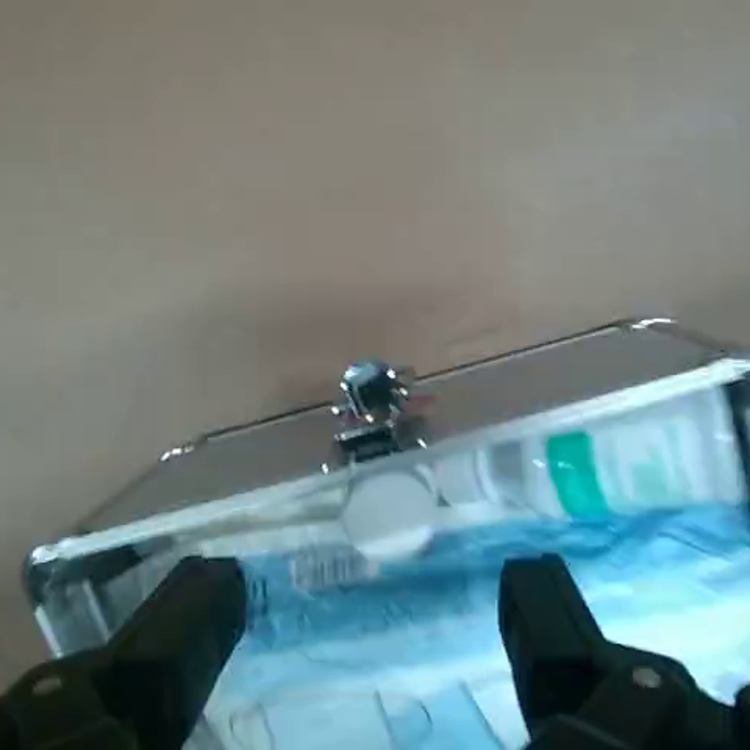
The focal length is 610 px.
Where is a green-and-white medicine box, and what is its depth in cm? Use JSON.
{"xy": [572, 469], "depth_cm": 19.1}
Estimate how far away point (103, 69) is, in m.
0.277
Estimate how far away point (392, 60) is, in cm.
26.8
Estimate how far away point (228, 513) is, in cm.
18.7
